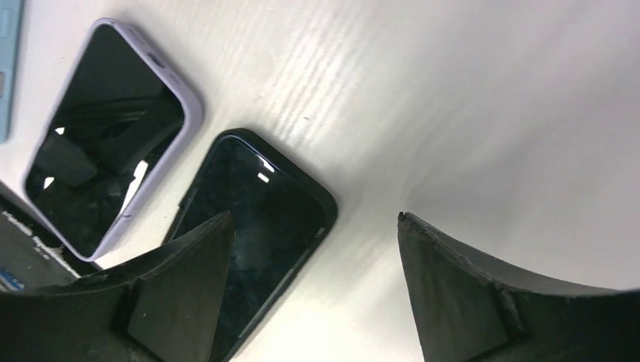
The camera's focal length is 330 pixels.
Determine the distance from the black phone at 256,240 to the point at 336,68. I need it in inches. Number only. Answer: 3.8
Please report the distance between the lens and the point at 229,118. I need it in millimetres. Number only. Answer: 170
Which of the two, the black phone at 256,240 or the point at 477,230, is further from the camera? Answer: black phone at 256,240
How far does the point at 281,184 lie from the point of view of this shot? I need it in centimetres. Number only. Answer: 16.1
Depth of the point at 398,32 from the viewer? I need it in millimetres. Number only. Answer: 135
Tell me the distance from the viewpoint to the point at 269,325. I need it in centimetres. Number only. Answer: 20.0
